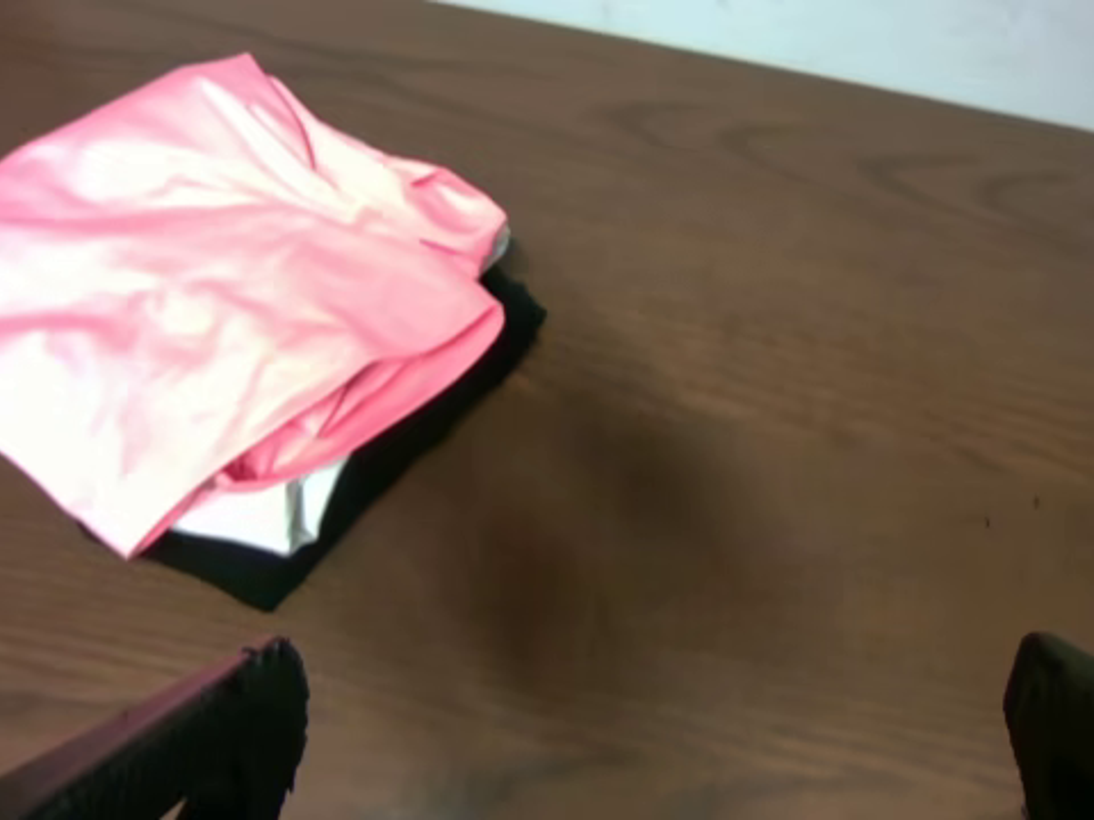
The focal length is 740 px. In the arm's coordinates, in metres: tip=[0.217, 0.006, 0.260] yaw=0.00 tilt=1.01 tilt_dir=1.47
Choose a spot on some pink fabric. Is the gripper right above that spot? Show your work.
Pink fabric: at (199, 304)
Where the gripper would land: (546, 800)
Offset right in the picture ≈ -0.157 m
Offset up in the picture ≈ 0.170 m
Picture right, in the arm's axes = (cos(yaw), sin(yaw)) = (cos(0.00), sin(0.00)) = (1.000, 0.000)
Picture up, in the arm's axes = (-sin(yaw), cos(yaw)) = (0.000, 1.000)
Move = offset right * picture right + offset up * picture up = -0.157 * (1.000, 0.000) + 0.170 * (0.000, 1.000) = (-0.157, 0.170) m
Goal = tip + move = (0.217, 0.006) + (-0.157, 0.170) = (0.060, 0.176) m
Distance to move = sqrt((-0.157)^2 + 0.170^2) = 0.231 m
Lined up (within 0.02 m)? 0.231 >= 0.02, so no
